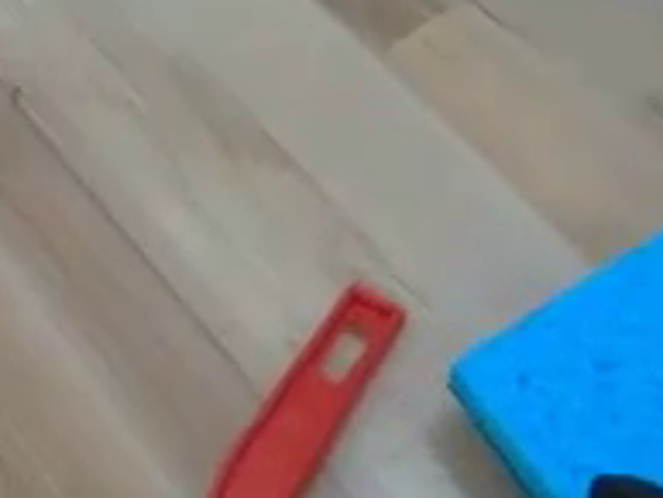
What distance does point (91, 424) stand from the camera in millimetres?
299

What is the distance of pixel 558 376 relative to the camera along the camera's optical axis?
0.273 metres

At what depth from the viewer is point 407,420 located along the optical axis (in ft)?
0.997

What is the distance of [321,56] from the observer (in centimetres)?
36.3

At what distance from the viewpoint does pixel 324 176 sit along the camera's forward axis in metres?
0.341

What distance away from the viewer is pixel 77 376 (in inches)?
12.02

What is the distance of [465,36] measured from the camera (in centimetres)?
36.9

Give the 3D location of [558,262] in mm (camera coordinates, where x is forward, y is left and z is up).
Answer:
(329, -62, -5)

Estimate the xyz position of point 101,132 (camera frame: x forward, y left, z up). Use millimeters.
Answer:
(346, 74, 37)

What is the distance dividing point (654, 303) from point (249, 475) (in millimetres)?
107

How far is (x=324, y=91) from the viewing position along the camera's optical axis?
356 mm

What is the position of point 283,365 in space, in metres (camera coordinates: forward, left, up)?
(0.308, 0.015, -0.033)

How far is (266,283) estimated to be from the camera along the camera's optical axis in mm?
321
